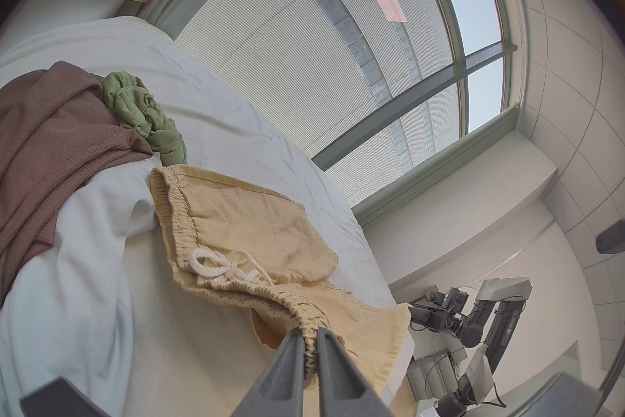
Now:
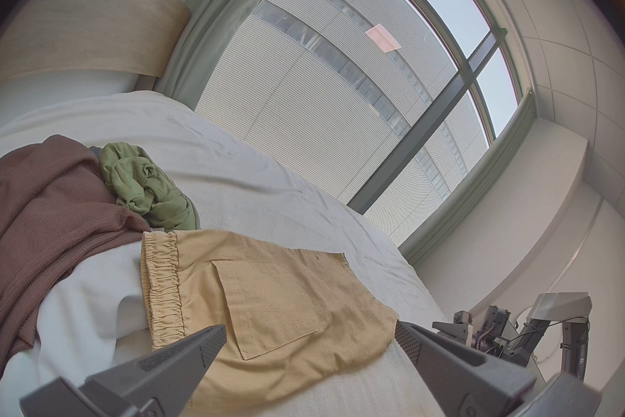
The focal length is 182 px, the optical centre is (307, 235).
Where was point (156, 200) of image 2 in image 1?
[154, 128]
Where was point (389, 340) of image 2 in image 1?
[329, 273]
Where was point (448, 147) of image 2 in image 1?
[423, 128]
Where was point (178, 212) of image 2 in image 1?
[174, 140]
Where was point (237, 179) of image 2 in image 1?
[214, 117]
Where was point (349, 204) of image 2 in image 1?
[313, 159]
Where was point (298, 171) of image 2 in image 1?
[269, 117]
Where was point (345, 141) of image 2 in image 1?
[322, 97]
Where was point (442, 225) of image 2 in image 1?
[395, 196]
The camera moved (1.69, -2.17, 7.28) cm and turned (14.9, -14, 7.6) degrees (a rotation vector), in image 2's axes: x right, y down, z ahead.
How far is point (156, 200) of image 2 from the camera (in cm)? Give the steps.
Match in image 1: (154, 128)
Lens distortion: too large to triangulate
Depth ≈ 18.9 cm
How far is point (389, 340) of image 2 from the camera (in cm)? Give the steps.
Match in image 1: (329, 273)
Lens distortion: too large to triangulate
Depth ≈ 33.6 cm
